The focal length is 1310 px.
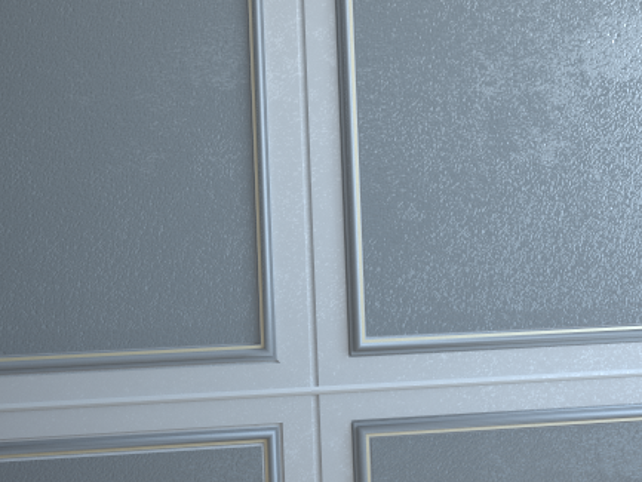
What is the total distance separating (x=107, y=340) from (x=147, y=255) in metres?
0.22

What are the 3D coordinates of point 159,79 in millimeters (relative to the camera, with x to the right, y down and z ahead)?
(-389, -389, 3141)

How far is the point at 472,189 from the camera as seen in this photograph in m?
3.27

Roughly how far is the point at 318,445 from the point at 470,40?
1.07 meters

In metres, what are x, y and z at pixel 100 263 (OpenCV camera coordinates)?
(-0.53, 0.05, 3.12)

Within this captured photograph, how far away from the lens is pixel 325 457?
322 centimetres

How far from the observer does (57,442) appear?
3.11 metres

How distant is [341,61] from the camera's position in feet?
10.5

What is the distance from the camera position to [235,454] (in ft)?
10.4

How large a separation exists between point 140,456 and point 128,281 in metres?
0.42

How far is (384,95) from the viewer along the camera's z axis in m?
3.23

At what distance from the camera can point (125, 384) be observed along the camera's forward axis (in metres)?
3.14

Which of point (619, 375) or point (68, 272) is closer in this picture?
point (68, 272)

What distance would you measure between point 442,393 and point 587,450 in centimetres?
40

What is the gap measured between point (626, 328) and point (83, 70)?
58.6 inches

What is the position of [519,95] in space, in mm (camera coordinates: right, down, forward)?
(497, -364, 3291)

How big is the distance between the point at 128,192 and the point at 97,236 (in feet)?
0.42

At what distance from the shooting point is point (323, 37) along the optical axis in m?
3.21

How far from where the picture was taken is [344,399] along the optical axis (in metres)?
3.22
